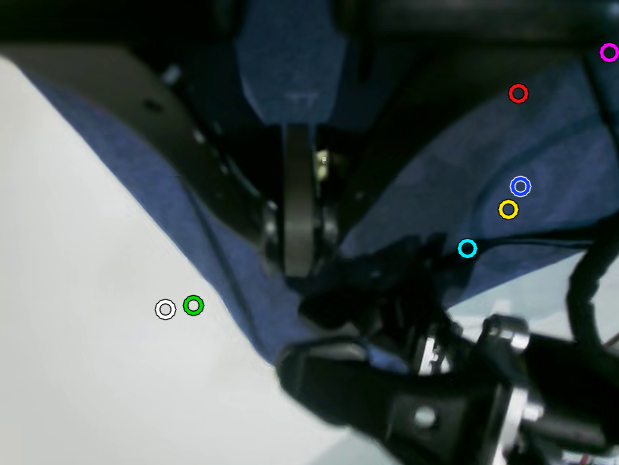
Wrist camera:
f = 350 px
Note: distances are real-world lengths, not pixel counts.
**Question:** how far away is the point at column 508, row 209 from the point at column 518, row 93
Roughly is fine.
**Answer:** My estimate is 3 in.

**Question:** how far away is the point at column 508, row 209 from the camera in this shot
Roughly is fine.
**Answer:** I'd estimate 11 in.

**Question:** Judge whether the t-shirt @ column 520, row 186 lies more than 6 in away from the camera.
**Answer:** Yes

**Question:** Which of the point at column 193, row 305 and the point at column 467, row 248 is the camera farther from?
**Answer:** The point at column 467, row 248 is the more distant one.

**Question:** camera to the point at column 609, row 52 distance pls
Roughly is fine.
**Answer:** It's about 9 in away.

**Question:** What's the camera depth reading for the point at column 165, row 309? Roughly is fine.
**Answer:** 9 in from the camera.

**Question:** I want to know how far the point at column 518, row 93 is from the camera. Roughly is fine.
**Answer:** I'd say 9 in.

